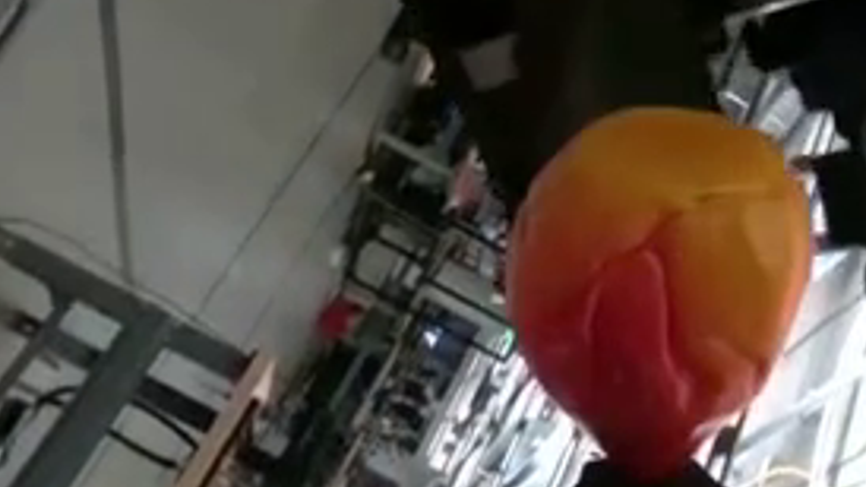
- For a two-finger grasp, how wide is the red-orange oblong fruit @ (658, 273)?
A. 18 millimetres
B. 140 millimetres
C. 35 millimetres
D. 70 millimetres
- C.
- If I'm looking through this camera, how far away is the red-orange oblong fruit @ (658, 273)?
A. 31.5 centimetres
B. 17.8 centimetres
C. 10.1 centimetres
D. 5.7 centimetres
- C.
